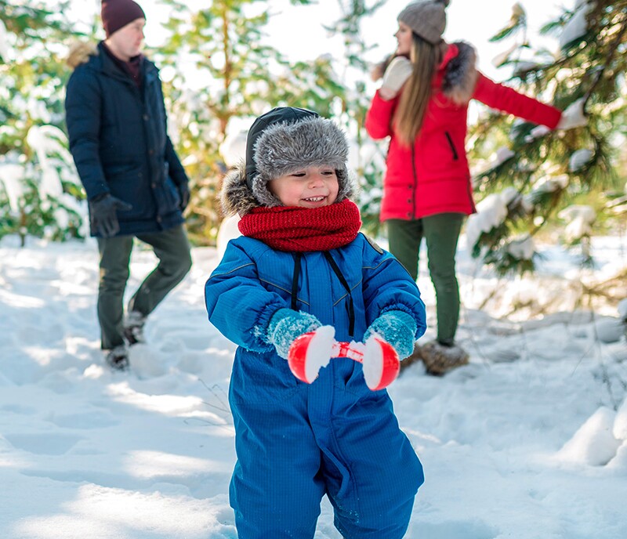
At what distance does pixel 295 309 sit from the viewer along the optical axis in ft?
4.99

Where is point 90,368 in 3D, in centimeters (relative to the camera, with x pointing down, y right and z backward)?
(58, -130, -337)

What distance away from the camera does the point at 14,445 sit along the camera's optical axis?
226 centimetres

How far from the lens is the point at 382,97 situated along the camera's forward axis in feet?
10.5

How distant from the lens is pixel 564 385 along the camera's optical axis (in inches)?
124

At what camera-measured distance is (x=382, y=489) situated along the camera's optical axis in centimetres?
146

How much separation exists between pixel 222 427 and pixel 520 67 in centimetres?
276

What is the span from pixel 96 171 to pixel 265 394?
2.09 m

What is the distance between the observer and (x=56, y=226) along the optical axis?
28.7 ft

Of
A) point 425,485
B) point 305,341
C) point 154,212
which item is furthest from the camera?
point 154,212

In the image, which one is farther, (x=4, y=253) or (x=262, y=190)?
(x=4, y=253)

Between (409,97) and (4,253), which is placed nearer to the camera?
(409,97)

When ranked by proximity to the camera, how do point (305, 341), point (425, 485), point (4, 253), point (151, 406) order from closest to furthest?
point (305, 341) < point (425, 485) < point (151, 406) < point (4, 253)

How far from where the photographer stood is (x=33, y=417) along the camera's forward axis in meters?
2.61

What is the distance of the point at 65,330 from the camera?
4168 mm

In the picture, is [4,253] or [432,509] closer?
[432,509]

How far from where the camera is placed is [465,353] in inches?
139

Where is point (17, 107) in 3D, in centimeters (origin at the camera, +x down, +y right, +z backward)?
(-247, -451, -883)

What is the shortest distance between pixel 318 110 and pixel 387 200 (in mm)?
3520

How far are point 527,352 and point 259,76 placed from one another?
15.3ft

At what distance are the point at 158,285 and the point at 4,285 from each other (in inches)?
99.8

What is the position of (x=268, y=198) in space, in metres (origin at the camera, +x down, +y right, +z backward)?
(-0.21, -0.13, -1.67)

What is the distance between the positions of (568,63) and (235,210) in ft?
9.37
